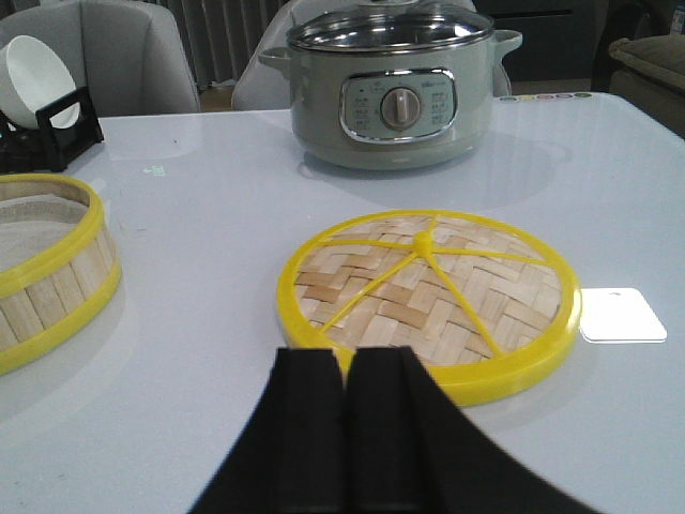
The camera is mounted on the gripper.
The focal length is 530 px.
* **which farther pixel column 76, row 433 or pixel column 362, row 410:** pixel column 76, row 433
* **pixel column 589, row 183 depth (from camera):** 55.2 centimetres
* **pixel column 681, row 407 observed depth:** 29.9 centimetres
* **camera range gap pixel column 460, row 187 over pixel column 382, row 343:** 23.9 centimetres
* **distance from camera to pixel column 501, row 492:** 6.8 centimetres
